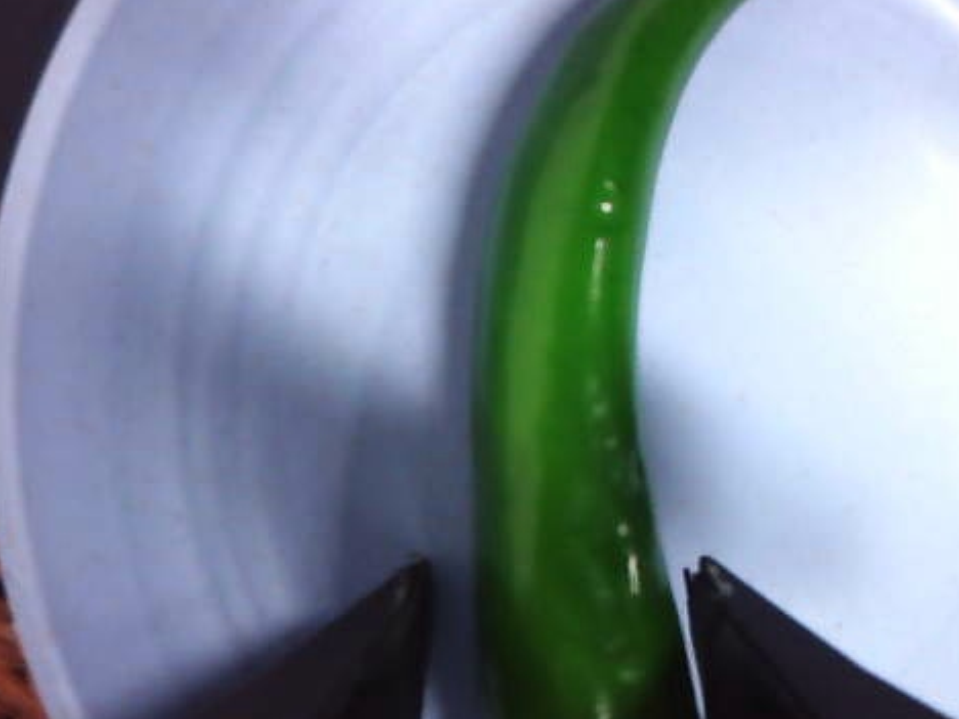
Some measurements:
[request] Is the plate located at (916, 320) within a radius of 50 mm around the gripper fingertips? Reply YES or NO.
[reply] NO
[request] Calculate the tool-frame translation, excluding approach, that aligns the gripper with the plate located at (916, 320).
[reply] right 63 mm; up 27 mm
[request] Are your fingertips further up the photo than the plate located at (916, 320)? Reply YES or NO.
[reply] NO
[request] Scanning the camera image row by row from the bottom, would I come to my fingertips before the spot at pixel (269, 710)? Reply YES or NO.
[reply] NO
